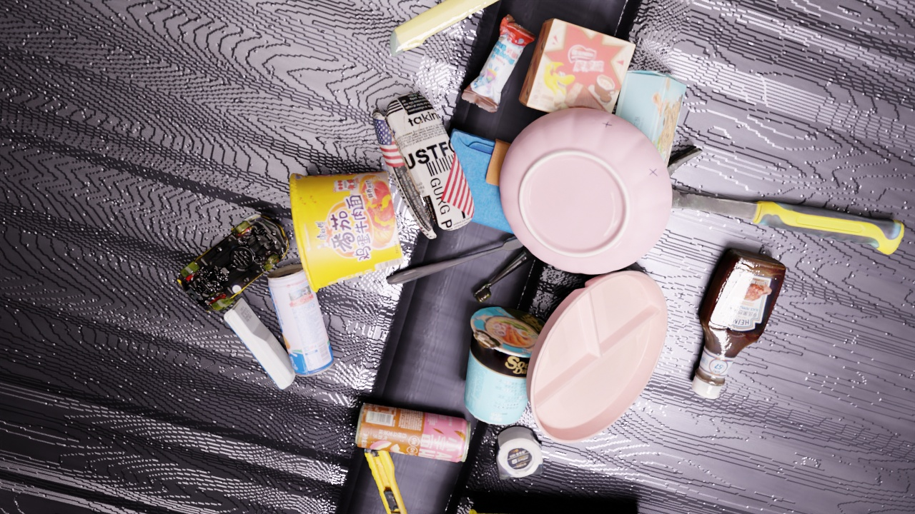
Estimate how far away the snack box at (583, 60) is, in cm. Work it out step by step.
Opposite edges: (532, 58), (621, 88)
Real size ~ 10.4 cm
Apparent size = sqrt((621 - 532)**2 + (88 - 58)**2) = 94 px
Focal length ~ 660 px
Depth = focal length * real size / apparent size = 660 * 10.4 / 94 = 73.0 cm
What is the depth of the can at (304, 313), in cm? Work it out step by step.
Opposite edges: (285, 266), (316, 373)
Real size ~ 14.1 cm
Apparent size = sqrt((316 - 285)**2 + (373 - 266)**2) = 111 px
Depth = focal length * real size / apparent size = 660 * 14.1 / 111 = 83.8 cm
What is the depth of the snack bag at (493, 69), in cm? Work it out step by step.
Opposite edges: (520, 25), (477, 105)
Real size ~ 10.4 cm
Apparent size = sqrt((520 - 477)**2 + (105 - 25)**2) = 91 px
Depth = focal length * real size / apparent size = 660 * 10.4 / 91 = 75.4 cm
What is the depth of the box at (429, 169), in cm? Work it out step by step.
Opposite edges: (394, 99), (468, 222)
Real size ~ 16.7 cm
Apparent size = sqrt((468 - 394)**2 + (222 - 99)**2) = 144 px
Depth = focal length * real size / apparent size = 660 * 16.7 / 144 = 76.5 cm
